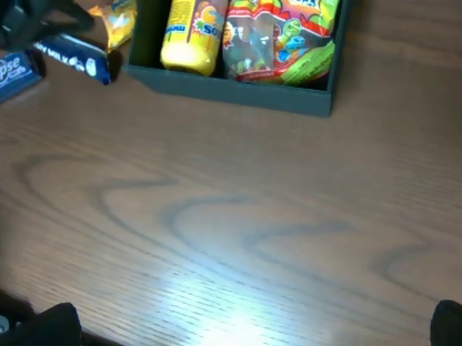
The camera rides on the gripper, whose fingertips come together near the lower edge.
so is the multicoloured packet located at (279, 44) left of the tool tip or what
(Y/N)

N

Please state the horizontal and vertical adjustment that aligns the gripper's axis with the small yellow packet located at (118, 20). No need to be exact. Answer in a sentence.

Shift 15 centimeters left and 9 centimeters up.

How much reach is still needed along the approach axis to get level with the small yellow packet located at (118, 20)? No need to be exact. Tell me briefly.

36 centimeters more.

